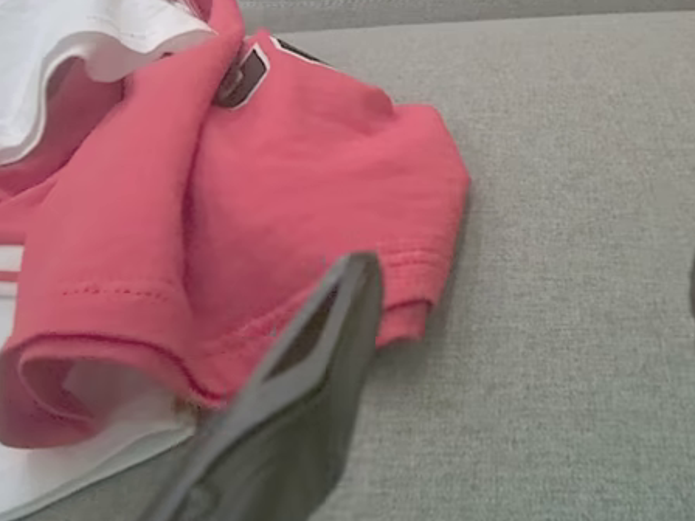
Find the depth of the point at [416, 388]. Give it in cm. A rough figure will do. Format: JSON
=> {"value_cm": 21}
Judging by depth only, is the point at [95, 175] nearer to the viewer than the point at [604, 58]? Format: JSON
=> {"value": true}
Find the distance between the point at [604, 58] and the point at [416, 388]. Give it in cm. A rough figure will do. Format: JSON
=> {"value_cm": 22}
